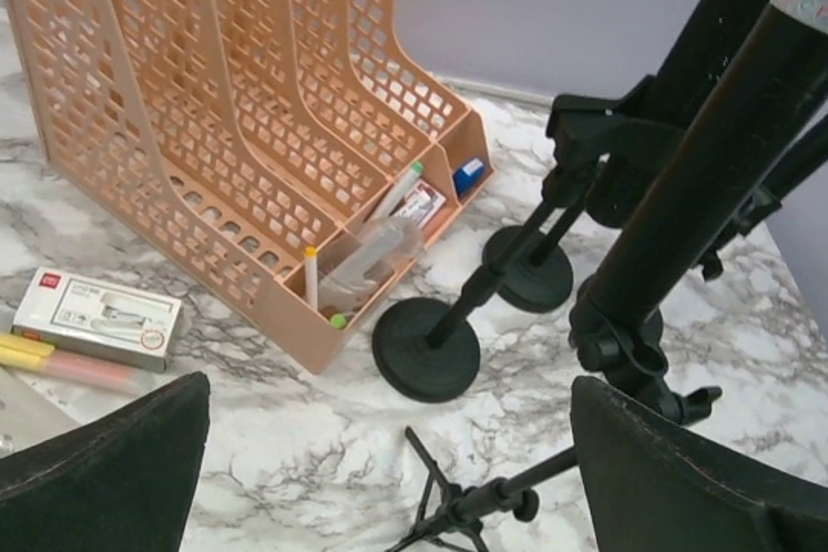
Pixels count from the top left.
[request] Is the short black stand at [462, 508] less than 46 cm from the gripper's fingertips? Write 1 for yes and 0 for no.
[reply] 1
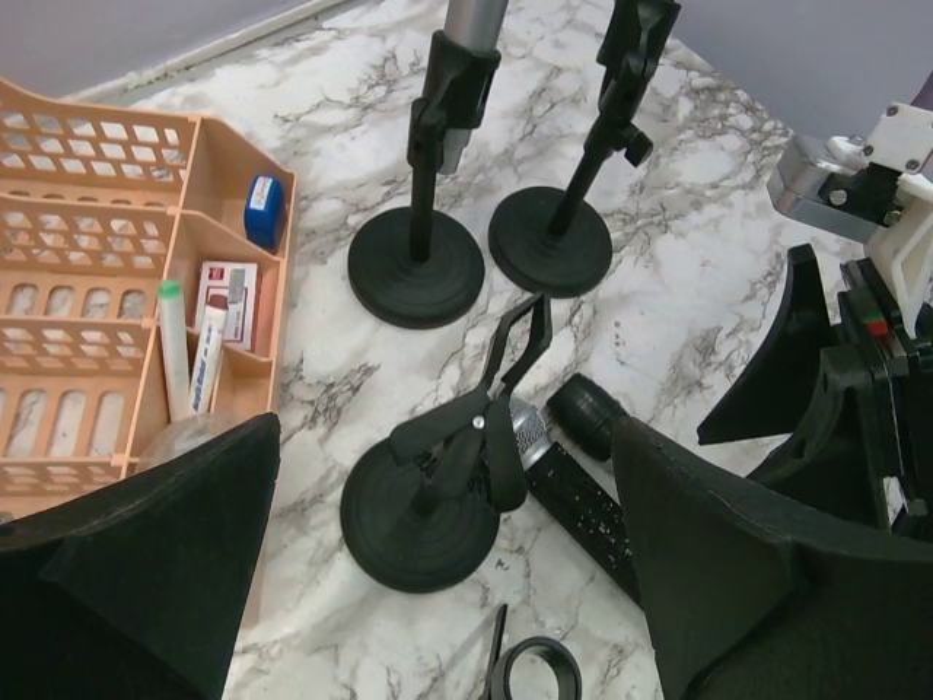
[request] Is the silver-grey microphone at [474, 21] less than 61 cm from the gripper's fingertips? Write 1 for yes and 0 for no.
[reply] 1
